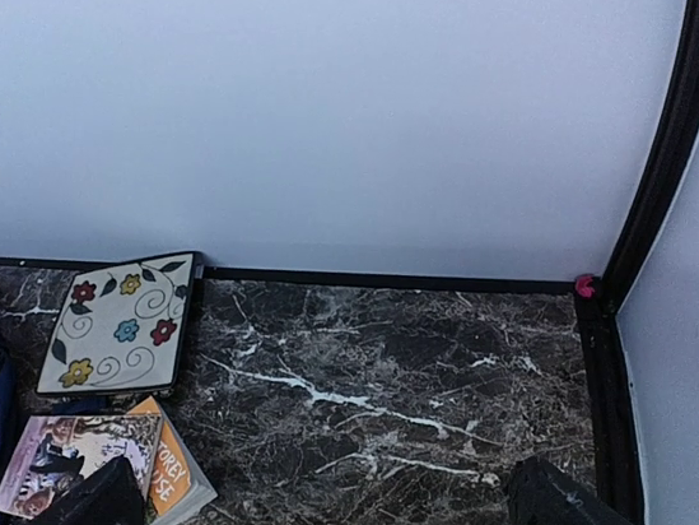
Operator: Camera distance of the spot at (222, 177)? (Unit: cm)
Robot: 47.6 centimeters
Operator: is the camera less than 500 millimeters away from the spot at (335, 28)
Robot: yes
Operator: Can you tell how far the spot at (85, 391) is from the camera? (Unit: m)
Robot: 0.427 meters
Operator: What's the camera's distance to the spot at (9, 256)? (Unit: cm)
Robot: 68.1 centimeters
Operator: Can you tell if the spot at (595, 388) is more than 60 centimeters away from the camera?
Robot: no
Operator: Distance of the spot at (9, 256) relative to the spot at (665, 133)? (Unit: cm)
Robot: 104.2 centimeters
